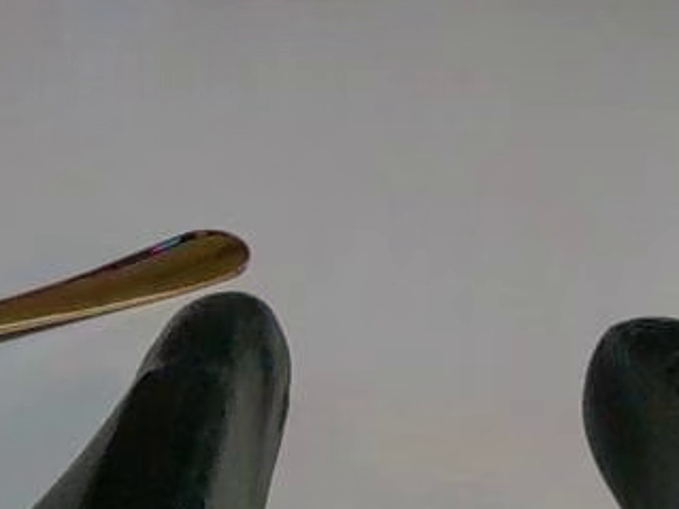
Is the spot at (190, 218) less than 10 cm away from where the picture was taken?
no
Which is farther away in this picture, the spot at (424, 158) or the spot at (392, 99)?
the spot at (392, 99)
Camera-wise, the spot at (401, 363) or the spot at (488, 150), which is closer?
the spot at (401, 363)
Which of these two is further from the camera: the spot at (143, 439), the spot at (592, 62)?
the spot at (592, 62)
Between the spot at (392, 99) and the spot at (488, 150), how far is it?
4.4 cm
